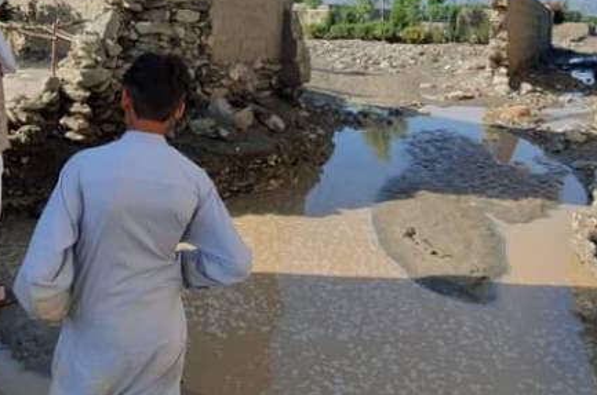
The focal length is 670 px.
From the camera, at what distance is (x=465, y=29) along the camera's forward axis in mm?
32658

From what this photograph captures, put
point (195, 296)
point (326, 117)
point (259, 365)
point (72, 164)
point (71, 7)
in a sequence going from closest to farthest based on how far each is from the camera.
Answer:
point (72, 164) < point (259, 365) < point (195, 296) < point (326, 117) < point (71, 7)

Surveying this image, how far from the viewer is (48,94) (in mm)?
6052

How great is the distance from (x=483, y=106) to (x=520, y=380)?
1095 cm

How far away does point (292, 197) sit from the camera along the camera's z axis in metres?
6.99

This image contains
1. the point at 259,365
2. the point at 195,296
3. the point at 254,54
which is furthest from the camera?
the point at 254,54

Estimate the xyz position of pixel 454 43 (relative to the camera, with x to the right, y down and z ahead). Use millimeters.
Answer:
(6697, -6764, 29343)

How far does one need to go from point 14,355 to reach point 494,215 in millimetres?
4770

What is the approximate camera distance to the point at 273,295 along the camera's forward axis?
4600 mm

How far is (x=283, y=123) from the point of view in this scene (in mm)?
8126

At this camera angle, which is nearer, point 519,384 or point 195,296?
point 519,384

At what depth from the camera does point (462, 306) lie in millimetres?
4637

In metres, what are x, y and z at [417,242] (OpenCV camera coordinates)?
(0.98, 0.37, 5.77)

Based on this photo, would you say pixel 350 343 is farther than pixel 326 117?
No

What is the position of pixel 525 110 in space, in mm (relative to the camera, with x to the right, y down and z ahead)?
(4085, -1606, 12457)

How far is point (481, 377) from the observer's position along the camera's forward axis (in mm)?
3766

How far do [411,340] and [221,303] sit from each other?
1.20 meters

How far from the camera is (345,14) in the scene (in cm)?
3952

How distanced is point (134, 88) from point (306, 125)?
719 centimetres

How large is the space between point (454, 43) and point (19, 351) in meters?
28.3

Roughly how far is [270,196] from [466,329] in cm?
309

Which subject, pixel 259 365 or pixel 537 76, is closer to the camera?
pixel 259 365

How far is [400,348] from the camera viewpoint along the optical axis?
399cm
